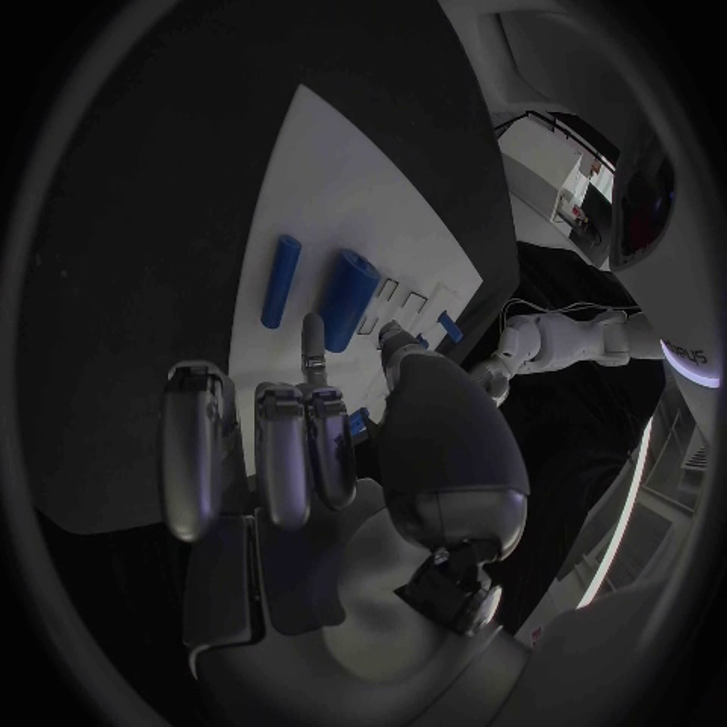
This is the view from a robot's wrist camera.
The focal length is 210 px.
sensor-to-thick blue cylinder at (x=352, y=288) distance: 14 centimeters
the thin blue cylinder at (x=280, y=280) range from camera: 12 centimeters
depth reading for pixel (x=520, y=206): 105 centimeters
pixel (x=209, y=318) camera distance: 12 centimeters
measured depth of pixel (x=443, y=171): 14 centimeters
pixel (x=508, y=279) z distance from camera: 45 centimeters
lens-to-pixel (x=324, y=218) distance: 12 centimeters
